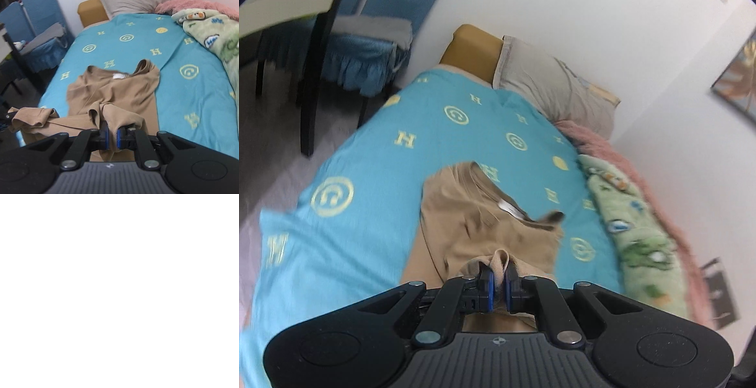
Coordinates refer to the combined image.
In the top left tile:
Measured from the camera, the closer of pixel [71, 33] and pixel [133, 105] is pixel [133, 105].
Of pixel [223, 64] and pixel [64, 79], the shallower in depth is pixel [223, 64].
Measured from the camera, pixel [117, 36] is seventy centimetres away.
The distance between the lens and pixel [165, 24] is seventy centimetres.
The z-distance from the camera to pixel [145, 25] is seventy-two centimetres.
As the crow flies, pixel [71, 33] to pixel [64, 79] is ninety-one centimetres.
